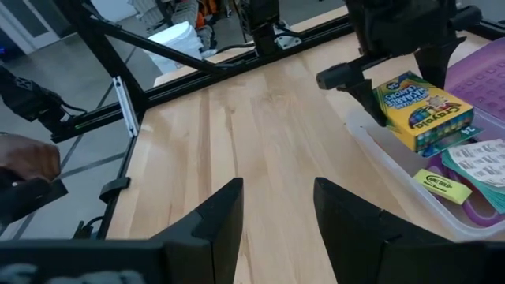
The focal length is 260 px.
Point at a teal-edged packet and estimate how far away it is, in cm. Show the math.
Pixel: (469, 131)
Opposite edges: (422, 155), (478, 127)
Size in the image = sqrt((478 - 422)**2 + (155 - 127)**2) = 63 px
Real size ~ 7.1 cm
Depth = focal length * real size / size in the image = 260 * 7.1 / 63 = 29.3 cm
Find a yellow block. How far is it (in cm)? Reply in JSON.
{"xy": [440, 185], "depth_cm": 26.4}
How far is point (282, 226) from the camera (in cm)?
32.2
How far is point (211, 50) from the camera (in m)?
2.79
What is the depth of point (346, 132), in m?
0.40
